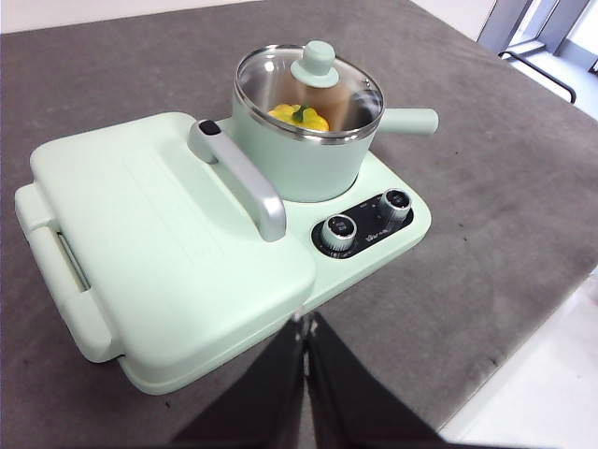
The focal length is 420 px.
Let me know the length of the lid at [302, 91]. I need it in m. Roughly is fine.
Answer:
approximately 0.15 metres
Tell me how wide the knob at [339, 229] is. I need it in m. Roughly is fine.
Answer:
approximately 0.03 metres
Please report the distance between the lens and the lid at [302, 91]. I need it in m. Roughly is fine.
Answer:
approximately 0.43 metres
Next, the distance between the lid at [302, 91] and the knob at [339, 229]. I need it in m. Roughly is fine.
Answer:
approximately 0.15 metres
